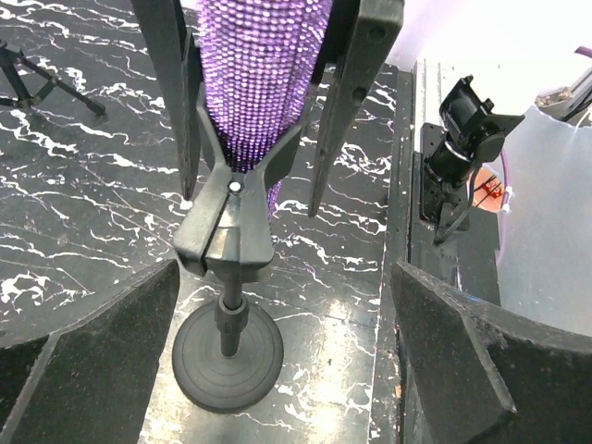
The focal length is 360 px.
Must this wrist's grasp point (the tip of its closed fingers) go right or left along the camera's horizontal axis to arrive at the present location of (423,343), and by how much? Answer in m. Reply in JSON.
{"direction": "right", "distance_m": 0.045}

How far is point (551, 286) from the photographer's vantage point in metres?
0.476

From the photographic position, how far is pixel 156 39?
0.578 feet

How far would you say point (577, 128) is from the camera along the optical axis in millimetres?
678

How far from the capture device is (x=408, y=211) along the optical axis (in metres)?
0.511

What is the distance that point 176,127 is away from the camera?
0.206 m

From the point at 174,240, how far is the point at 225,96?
0.053 m

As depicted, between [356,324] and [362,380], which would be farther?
[356,324]

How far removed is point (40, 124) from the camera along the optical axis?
0.480 m

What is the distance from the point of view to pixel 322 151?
212 millimetres

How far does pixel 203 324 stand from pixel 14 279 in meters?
0.203

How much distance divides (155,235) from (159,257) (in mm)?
29

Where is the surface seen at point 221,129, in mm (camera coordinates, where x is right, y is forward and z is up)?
(-26, 140, 37)

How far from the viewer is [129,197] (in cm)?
44.3

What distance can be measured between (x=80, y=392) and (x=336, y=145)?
6.74 inches

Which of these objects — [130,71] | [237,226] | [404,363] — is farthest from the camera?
[130,71]

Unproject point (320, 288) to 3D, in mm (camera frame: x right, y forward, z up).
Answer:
(36, 421, -73)

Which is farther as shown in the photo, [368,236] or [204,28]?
[368,236]

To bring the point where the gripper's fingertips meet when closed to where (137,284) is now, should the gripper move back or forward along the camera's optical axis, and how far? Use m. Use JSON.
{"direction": "back", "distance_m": 0.040}

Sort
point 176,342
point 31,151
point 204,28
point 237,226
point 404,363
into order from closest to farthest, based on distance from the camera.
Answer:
1. point 204,28
2. point 237,226
3. point 176,342
4. point 404,363
5. point 31,151

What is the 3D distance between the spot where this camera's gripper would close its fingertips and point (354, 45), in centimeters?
11.3

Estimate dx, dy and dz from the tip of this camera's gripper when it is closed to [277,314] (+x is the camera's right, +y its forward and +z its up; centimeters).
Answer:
(-1.1, 24.7, -7.9)

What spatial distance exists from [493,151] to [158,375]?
1.501 feet

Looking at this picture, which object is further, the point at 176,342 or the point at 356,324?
the point at 356,324

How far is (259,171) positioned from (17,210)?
406mm

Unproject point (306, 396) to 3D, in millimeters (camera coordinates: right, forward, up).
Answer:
(17, 357, -169)

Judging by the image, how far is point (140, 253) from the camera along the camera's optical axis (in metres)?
0.407
